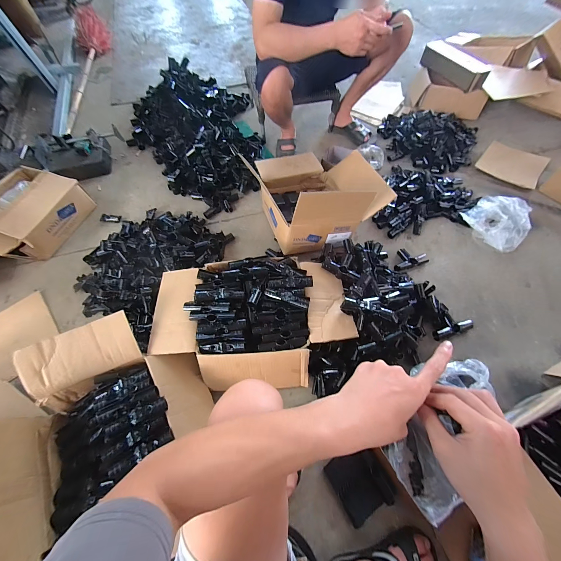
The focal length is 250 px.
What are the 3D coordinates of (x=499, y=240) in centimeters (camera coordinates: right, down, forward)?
(89.9, -16.4, 102.2)

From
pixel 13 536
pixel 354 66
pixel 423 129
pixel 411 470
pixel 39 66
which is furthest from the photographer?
pixel 39 66

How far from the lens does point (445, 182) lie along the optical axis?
1180mm

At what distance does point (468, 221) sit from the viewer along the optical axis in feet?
3.488

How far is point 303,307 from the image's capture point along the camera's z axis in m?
0.685

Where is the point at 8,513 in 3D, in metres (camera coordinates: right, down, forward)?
(-0.513, 0.440, 0.468)

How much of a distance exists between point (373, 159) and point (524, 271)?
2.713 ft

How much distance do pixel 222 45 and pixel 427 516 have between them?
9.829 ft

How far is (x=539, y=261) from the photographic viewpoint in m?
0.965

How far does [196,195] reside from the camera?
1137 millimetres

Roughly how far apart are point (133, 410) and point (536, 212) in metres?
1.783

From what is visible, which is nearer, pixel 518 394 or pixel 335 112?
pixel 518 394

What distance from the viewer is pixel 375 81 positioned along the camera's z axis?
120.5 centimetres

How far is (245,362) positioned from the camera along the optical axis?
2.238 feet

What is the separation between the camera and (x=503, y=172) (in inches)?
48.67

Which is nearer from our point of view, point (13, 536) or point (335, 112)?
point (13, 536)

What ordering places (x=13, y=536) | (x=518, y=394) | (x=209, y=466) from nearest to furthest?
(x=209, y=466) < (x=13, y=536) < (x=518, y=394)

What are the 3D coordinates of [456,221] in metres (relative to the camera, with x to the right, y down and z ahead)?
(0.772, -0.259, 1.090)

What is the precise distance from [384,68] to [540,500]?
61.45 inches

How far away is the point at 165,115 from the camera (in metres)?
1.292

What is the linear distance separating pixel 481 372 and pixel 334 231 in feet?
1.947

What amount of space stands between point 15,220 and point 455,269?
1644 millimetres

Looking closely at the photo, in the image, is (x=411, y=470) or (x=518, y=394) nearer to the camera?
(x=411, y=470)
